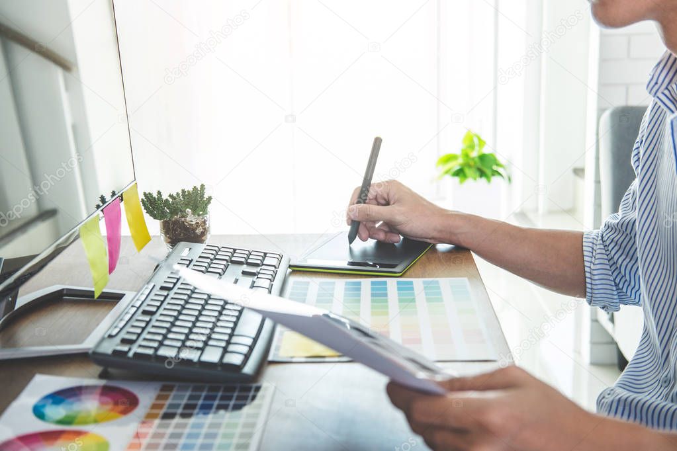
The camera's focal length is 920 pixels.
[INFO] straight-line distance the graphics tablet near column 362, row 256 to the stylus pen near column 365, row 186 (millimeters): 119
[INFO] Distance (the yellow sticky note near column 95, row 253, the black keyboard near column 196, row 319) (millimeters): 192
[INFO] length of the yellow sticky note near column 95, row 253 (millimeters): 83
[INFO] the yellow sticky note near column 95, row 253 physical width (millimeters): 20
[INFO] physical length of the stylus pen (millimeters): 143
